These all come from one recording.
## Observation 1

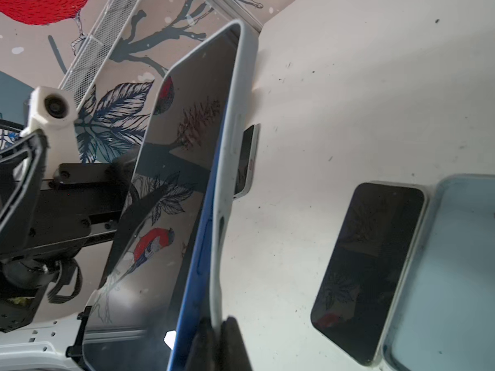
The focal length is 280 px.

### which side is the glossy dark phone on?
right

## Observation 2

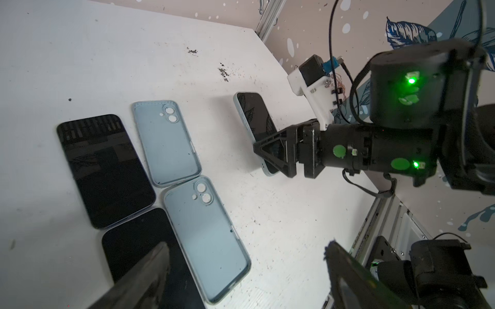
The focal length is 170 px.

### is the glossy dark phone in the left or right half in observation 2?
left

